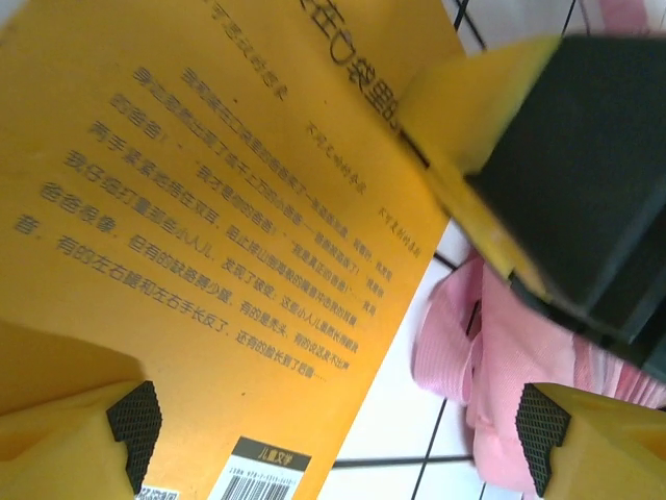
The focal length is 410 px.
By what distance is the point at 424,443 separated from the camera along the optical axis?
21.7 cm

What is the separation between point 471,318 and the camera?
8.38 inches

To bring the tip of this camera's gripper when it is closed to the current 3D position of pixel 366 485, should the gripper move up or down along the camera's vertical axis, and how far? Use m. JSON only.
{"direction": "down", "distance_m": 0.073}

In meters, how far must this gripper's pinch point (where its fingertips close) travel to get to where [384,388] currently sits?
0.097

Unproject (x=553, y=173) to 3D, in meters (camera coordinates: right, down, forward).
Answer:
(0.045, -0.016, 0.084)

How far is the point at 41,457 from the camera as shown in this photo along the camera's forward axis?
0.201 feet

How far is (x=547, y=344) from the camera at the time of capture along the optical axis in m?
0.179

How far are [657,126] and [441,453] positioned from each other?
8.23 inches

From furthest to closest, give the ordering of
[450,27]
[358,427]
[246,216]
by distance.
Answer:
[358,427]
[450,27]
[246,216]

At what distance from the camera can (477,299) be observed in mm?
214

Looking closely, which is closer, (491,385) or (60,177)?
(60,177)

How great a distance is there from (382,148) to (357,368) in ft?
0.254

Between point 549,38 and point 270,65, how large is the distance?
6.3 centimetres

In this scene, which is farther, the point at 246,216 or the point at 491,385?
the point at 491,385

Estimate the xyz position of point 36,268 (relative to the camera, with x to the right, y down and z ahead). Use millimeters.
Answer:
(-56, 3, 78)

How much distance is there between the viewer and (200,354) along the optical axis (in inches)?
4.10

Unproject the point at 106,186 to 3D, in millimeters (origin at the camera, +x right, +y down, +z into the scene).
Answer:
(-46, -13, 83)

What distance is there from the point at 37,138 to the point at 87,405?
0.051 meters

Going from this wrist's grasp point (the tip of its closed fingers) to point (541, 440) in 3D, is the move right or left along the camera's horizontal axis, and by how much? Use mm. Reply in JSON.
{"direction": "right", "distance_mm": 43}

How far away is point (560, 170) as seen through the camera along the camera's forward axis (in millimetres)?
83

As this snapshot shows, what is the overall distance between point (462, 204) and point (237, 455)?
100 millimetres

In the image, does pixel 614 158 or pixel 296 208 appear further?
pixel 296 208

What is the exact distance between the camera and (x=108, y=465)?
2.98 inches

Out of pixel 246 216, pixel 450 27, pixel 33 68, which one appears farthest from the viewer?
pixel 450 27

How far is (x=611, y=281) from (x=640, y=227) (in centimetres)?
1.2

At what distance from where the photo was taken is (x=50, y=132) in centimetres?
7.6

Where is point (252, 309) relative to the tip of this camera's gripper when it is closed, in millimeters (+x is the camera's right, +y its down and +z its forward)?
(-23, -19, 19)
